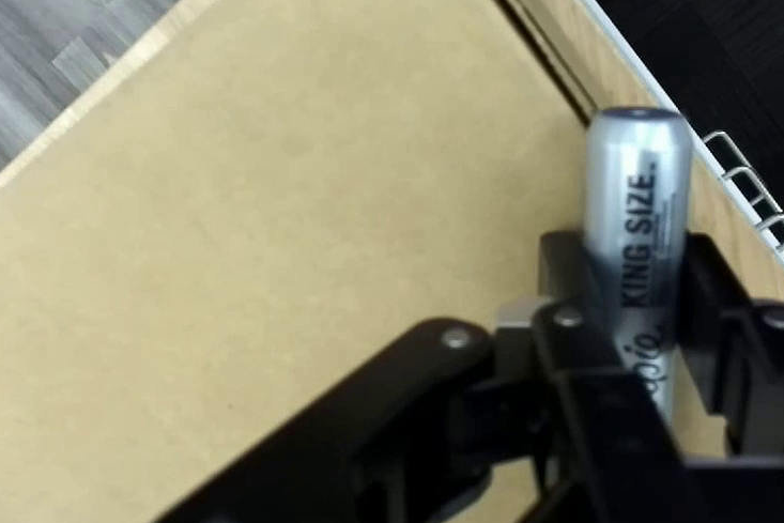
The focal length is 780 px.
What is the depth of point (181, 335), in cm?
18.7
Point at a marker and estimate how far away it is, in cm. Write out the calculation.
Location: (639, 236)
Endpoints: (590, 261), (678, 265)
Size in pixels = sqrt((678 - 590)^2 + (265 - 261)^2) = 88 px
True size ≈ 1.7 cm
Depth = focal length * true size / size in pixels = 780 * 1.7 / 88 = 15.1 cm
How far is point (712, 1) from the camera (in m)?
1.052
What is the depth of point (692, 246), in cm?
15.9
